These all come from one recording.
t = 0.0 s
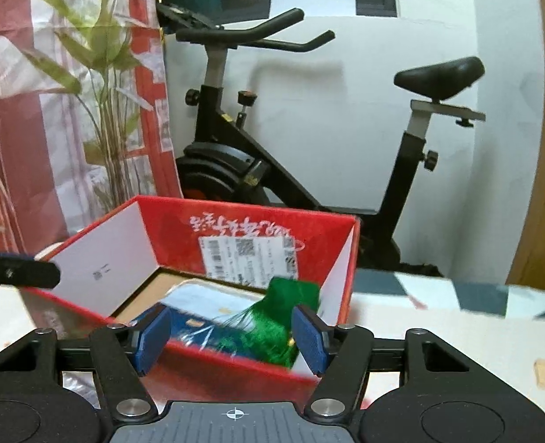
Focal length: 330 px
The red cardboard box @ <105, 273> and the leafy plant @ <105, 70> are 50.6 cm apart.
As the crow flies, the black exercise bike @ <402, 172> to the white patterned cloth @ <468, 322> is 52.1 cm.
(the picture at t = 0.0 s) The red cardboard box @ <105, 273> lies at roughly 37.7 cm from the camera.
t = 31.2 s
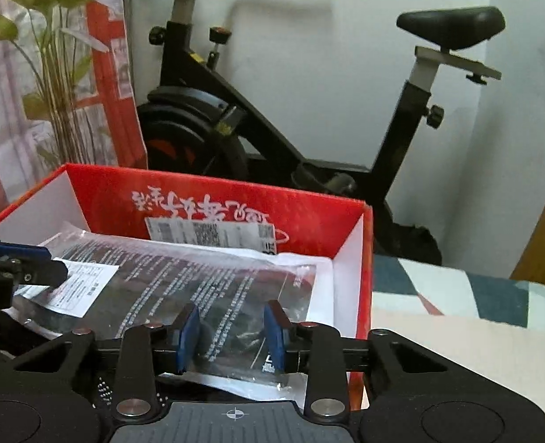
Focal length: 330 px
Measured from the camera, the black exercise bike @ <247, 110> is 78.9 cm away.
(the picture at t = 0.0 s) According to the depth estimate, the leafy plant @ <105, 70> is 62.1 cm from the camera.
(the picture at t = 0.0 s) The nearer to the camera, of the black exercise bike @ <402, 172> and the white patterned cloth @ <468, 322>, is the white patterned cloth.
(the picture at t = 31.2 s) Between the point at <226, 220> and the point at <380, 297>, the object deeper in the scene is the point at <380, 297>.
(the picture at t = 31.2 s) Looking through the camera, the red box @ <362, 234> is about 22.9 cm away.
